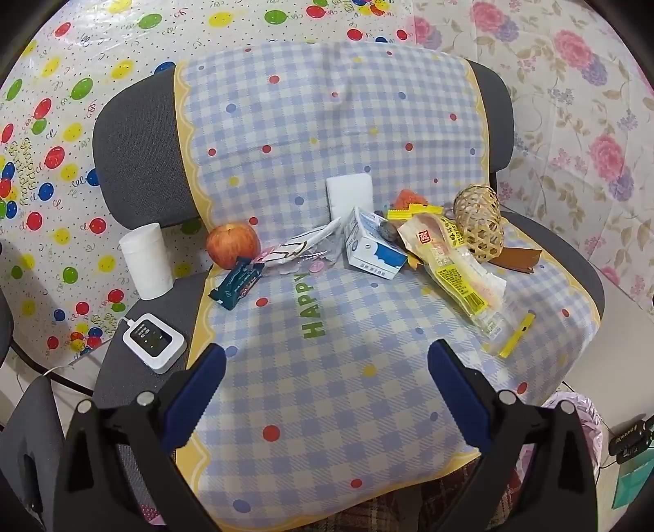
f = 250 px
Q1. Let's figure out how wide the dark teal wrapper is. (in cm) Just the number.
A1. 3.7

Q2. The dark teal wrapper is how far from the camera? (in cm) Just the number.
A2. 31.4

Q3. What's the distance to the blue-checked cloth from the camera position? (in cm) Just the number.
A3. 19.6

